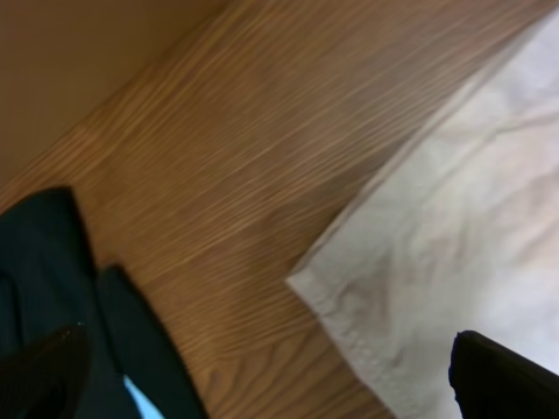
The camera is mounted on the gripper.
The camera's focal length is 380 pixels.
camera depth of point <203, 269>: 316 millimetres
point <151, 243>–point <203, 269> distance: 56 millimetres
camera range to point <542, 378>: 69 millimetres
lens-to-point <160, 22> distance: 276 millimetres
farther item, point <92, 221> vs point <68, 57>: point <92, 221>
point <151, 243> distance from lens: 333 millimetres
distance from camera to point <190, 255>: 320 millimetres
